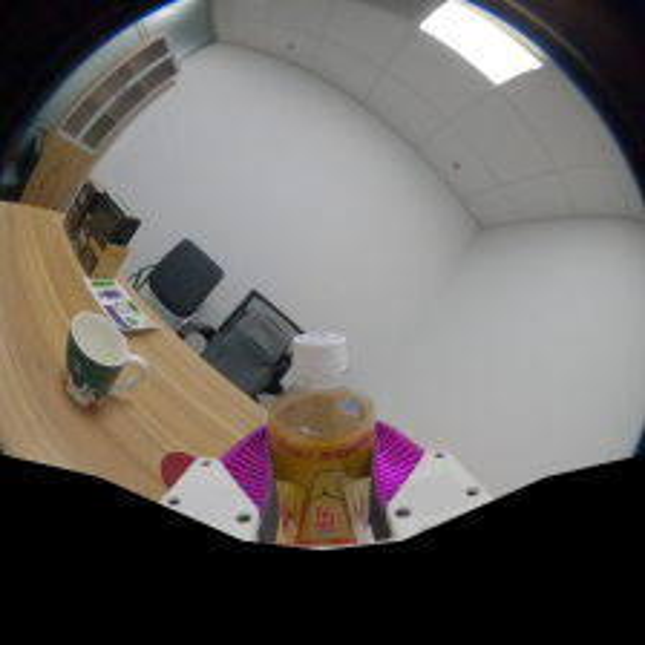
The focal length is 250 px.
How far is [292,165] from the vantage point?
148.1cm

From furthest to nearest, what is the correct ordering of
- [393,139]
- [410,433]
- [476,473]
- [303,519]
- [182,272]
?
[393,139] > [182,272] > [410,433] > [476,473] > [303,519]

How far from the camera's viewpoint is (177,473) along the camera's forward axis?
23.2 cm

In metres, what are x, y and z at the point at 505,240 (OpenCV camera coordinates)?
(1.389, -0.618, 1.474)

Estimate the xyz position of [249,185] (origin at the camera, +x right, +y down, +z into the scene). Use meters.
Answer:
(-0.498, -0.899, 1.446)

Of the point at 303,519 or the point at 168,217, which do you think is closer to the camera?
the point at 303,519

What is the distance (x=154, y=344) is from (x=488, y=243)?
2203mm

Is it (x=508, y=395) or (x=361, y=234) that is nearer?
(x=508, y=395)

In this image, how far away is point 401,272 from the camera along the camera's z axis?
176.7 centimetres

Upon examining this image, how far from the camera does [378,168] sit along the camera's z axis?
160.7cm

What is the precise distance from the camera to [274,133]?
1.41 metres

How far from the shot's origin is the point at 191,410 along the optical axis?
1.244 ft

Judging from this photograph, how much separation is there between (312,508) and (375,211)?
182.8cm

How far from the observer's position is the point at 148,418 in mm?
274

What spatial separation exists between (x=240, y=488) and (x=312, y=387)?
5.4cm

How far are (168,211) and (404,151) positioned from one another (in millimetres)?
1852

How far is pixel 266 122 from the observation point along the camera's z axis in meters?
1.37
